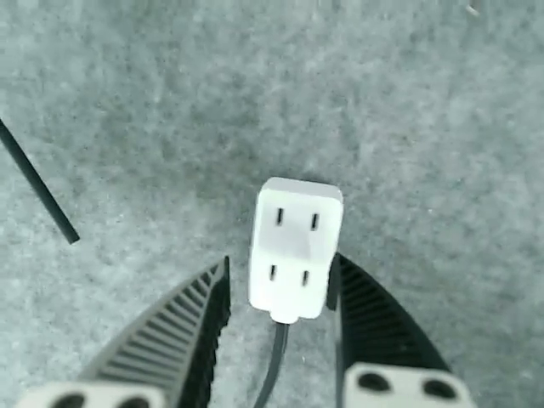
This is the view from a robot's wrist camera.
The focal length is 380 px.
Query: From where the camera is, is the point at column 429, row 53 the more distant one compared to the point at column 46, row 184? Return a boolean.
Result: False
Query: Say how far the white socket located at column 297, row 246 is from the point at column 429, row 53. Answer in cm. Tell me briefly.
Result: 7.7 centimeters or so.
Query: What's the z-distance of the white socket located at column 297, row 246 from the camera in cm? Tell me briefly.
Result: Approximately 13.5 centimeters.
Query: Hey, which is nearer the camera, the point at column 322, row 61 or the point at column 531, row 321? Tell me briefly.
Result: Going with the point at column 322, row 61.
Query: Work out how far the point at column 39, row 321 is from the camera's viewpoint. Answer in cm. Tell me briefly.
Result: Estimated at 19.3 centimeters.
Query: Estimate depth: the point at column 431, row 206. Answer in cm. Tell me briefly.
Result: Somewhere near 14.3 centimeters.
